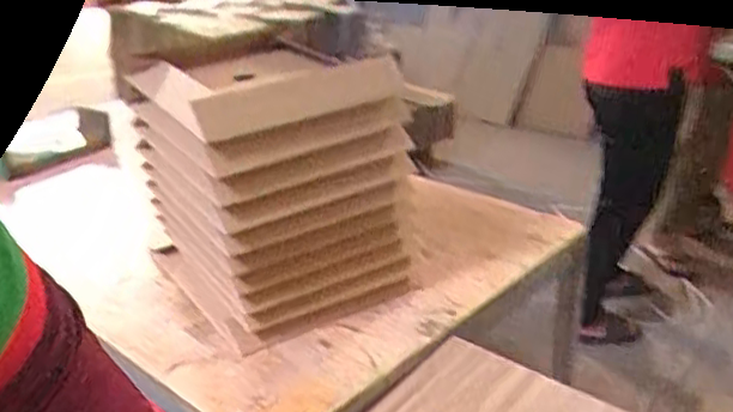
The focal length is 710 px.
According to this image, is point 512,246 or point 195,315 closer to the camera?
point 195,315

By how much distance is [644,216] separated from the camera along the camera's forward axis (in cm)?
212.4

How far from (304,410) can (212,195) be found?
234mm

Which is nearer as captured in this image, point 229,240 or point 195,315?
point 229,240

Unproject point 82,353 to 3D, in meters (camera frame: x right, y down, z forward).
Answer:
(-0.158, 0.082, 0.396)

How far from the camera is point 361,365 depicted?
75.4cm

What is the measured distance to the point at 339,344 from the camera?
0.794 metres

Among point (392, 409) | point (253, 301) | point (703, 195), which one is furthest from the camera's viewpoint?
point (703, 195)

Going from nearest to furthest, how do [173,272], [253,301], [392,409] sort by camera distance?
1. [392,409]
2. [253,301]
3. [173,272]

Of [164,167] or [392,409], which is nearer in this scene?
[392,409]

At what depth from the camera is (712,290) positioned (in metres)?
2.420

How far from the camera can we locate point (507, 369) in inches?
30.03

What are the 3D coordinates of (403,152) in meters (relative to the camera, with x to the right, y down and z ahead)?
(0.042, -0.061, 0.809)

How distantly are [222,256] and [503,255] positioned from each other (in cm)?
40.3

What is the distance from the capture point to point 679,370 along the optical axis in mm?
1882

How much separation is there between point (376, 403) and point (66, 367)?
37.1cm

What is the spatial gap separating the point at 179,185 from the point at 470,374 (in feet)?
1.271

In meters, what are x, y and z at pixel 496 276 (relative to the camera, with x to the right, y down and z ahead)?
(0.167, 0.090, 0.913)

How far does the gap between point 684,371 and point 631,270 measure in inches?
19.46

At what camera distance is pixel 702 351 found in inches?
75.12

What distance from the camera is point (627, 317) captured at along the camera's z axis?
2.080m

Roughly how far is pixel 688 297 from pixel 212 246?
5.819 ft

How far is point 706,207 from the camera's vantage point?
219.2cm
